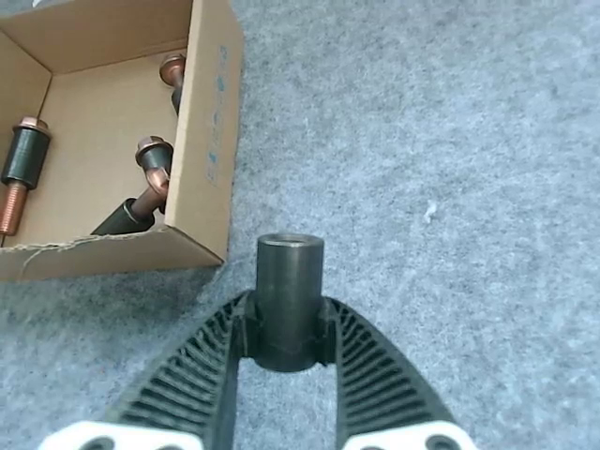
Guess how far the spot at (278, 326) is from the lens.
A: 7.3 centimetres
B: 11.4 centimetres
B: 11.4 centimetres

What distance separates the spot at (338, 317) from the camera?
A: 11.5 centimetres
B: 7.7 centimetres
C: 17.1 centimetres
A: 11.5 centimetres

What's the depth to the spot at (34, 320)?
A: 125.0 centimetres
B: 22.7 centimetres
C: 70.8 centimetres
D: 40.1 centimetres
B: 22.7 centimetres

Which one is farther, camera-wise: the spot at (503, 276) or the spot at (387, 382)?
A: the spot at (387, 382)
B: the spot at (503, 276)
B: the spot at (503, 276)

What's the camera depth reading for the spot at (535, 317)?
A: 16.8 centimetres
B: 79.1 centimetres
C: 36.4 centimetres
A: 16.8 centimetres

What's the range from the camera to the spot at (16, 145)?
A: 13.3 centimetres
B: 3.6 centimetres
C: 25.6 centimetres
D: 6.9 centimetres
C: 25.6 centimetres

